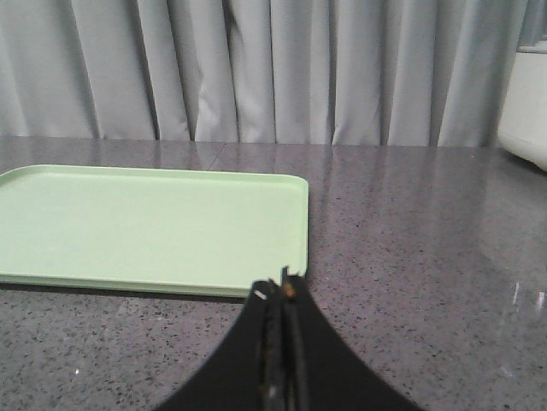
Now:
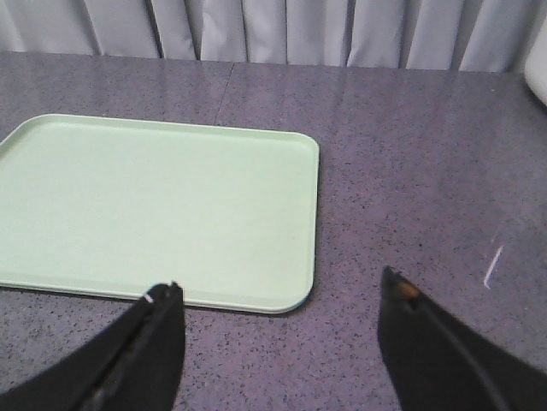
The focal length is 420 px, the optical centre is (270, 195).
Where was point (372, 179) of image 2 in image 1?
[364, 208]
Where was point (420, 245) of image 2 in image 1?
[421, 251]
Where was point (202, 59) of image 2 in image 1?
[196, 140]
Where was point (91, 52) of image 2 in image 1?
[91, 136]
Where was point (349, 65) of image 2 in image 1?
[334, 143]
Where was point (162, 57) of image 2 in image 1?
[159, 139]
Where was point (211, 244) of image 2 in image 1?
[195, 250]
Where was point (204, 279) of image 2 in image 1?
[185, 275]
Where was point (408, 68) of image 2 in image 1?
[389, 144]
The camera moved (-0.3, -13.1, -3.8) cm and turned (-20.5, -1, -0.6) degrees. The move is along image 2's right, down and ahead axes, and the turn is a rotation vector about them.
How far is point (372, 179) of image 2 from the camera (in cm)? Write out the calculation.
Match in image 1: (364, 208)
Lens distortion: small
Without the rotation = (364, 208) rotated by (20.5, 1, 0.6) degrees = (378, 53)
Shift in y = 53 - 179 = -126 px
Pixels from centre = 53 - 195 = -142 px
Depth = (focal length × move down - pixels from centre × move ahead) / shift = (420 × (-13.1) - (-142) × (-3.8)) / (-126) = (-5502 - 539.6) / (-126) = -6041.6 / (-126) = 47.9 cm
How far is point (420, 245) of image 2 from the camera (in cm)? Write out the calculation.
Match in image 1: (421, 251)
Lens distortion: small
Without the rotation = (421, 251) rotated by (20.5, 1, 0.6) degrees = (432, 100)
Shift in y = 100 - 245 = -145 px
Pixels from centre = 100 - 195 = -95 px
Depth = (focal length × move down - pixels from centre × move ahead) / shift = (420 × (-13.1) - (-95) × (-3.8)) / (-145) = (-5502 - 361) / (-145) = -5863 / (-145) = 40.4 cm
